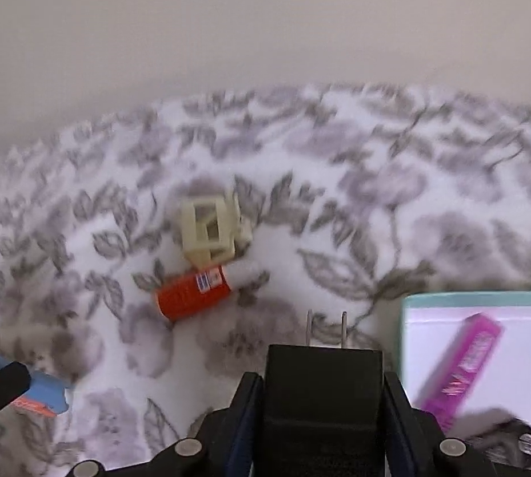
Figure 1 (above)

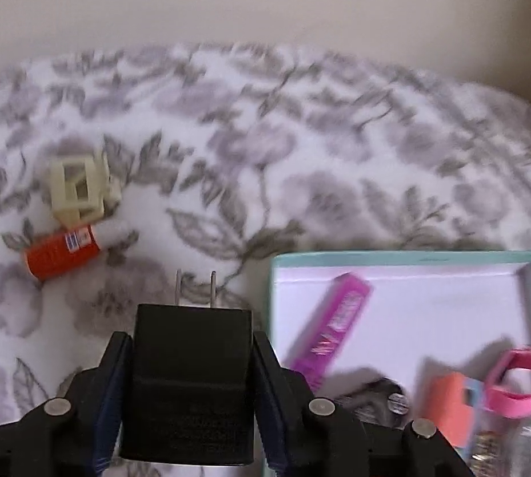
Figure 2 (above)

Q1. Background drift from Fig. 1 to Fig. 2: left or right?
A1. left

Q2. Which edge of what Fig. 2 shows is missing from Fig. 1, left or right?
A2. right

